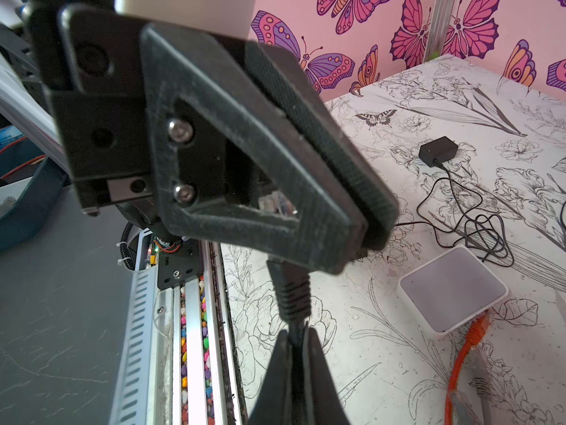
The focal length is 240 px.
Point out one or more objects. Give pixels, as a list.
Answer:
- black cable (293, 326)
- orange cable (465, 353)

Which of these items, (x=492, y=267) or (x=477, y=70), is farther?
(x=477, y=70)

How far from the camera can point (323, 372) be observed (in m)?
0.071

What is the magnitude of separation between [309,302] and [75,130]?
0.093 metres

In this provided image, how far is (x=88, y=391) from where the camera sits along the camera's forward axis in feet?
1.051

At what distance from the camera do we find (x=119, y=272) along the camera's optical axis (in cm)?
42.6

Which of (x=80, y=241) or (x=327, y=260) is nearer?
(x=327, y=260)

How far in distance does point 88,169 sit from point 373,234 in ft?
0.309

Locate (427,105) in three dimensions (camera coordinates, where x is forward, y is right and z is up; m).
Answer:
(0.515, 0.325, 0.225)

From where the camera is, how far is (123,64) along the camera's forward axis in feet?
0.235

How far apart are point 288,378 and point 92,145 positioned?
9.2 cm

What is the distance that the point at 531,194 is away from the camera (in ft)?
1.115

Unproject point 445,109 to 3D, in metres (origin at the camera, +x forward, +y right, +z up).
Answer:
(0.496, 0.353, 0.210)

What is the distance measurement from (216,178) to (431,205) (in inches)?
14.94

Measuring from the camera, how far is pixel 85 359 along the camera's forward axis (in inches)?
13.65

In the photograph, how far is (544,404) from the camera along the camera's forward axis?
0.217 metres

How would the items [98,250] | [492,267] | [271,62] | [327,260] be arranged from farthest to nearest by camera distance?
[98,250], [492,267], [271,62], [327,260]

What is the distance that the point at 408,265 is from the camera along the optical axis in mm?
323
